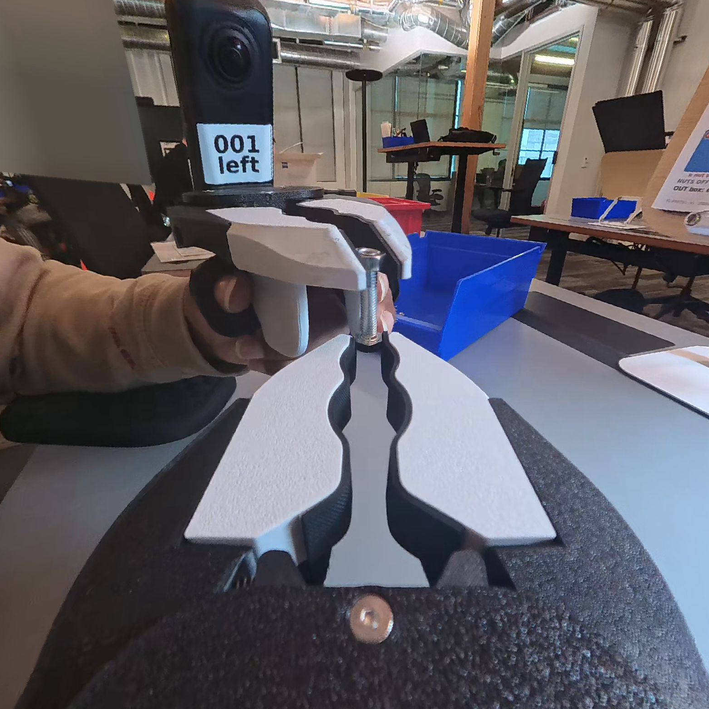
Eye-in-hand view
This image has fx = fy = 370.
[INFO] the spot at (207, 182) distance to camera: 20.8 centimeters
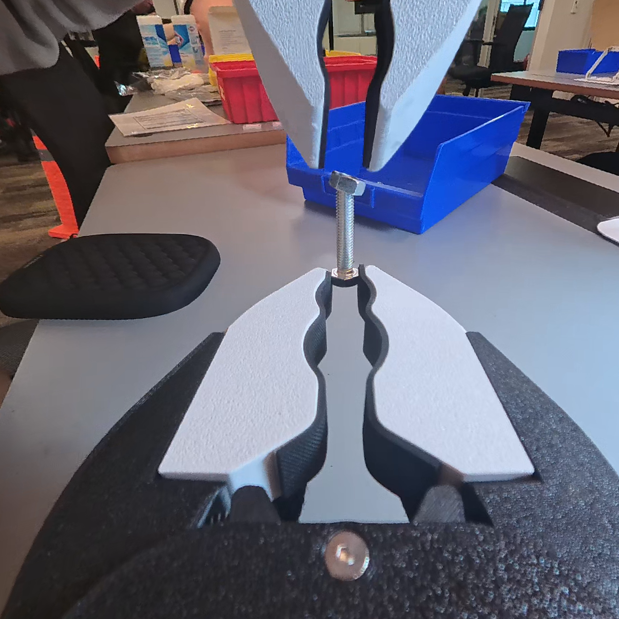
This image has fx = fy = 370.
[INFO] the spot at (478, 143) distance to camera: 40.9 centimeters
